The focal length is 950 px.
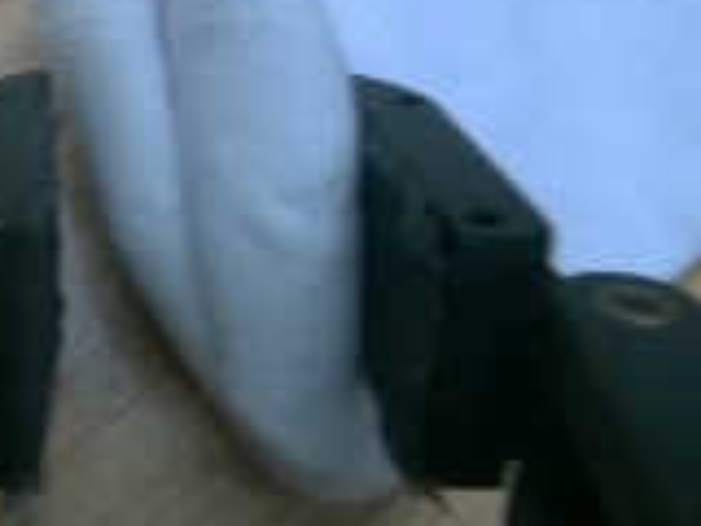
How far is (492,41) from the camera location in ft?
0.391

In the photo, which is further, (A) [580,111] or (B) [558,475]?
(A) [580,111]

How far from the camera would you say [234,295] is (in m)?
0.089

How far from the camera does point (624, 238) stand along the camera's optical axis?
0.118m

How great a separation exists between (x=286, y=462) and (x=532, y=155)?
4.6cm

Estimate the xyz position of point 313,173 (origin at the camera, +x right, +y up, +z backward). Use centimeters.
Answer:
(-0.4, 0.8, -8.8)

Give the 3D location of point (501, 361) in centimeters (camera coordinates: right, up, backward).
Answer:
(1.1, -0.8, -8.1)

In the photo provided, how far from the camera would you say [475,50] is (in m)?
0.118

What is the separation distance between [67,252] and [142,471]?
26 millimetres

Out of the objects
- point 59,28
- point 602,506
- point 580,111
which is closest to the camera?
point 602,506

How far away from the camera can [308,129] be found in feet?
0.289

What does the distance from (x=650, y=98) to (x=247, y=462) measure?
0.215 feet

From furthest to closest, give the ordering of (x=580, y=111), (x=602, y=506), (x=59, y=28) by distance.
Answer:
(x=580, y=111)
(x=59, y=28)
(x=602, y=506)

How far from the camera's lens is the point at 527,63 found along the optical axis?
12.0cm

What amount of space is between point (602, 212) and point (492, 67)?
0.021 meters

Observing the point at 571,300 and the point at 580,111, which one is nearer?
the point at 571,300

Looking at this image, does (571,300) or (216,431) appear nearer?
(571,300)

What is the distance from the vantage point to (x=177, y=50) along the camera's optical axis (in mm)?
92

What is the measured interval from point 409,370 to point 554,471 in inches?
0.51

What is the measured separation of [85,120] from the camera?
0.306 ft

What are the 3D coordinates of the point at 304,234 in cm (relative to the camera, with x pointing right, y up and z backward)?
(-0.4, 0.3, -8.8)

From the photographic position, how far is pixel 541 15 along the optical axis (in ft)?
0.404
